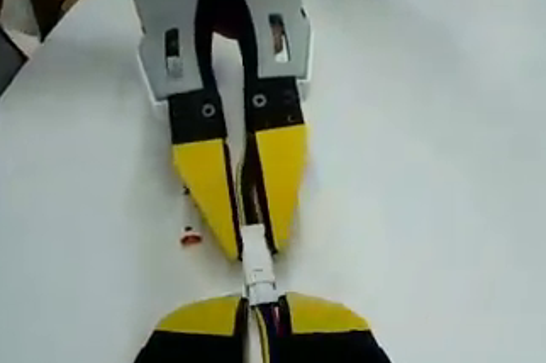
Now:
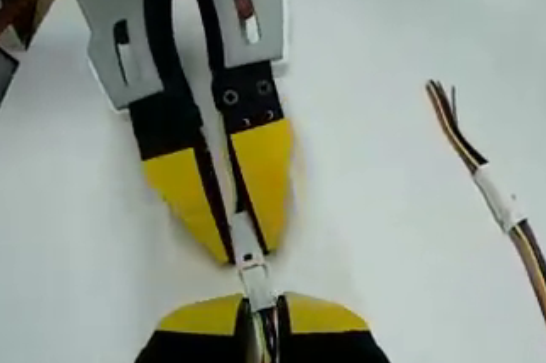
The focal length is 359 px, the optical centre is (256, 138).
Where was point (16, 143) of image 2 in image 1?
[9, 125]
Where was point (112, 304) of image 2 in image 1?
[50, 264]
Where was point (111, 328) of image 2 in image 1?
[43, 283]
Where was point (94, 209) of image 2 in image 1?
[57, 188]
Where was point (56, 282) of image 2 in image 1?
[12, 240]
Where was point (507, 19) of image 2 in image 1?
[481, 77]
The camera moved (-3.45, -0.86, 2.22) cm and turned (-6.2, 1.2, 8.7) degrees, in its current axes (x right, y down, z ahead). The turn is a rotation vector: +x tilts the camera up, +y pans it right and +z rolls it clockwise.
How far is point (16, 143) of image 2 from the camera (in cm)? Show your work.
In image 1: (9, 125)
Lens distortion: too large to triangulate
Depth ~ 20.0 cm
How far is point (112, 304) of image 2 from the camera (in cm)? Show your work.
In image 1: (50, 264)
Lens distortion: too large to triangulate
Depth ~ 12.8 cm
